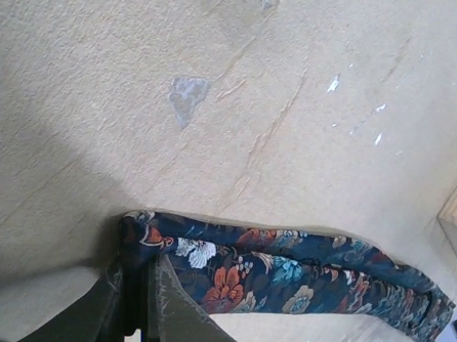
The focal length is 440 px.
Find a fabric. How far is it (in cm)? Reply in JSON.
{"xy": [248, 269], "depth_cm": 19.6}
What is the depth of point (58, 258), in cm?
14.1
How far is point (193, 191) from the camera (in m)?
0.167
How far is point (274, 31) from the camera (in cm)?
15.5
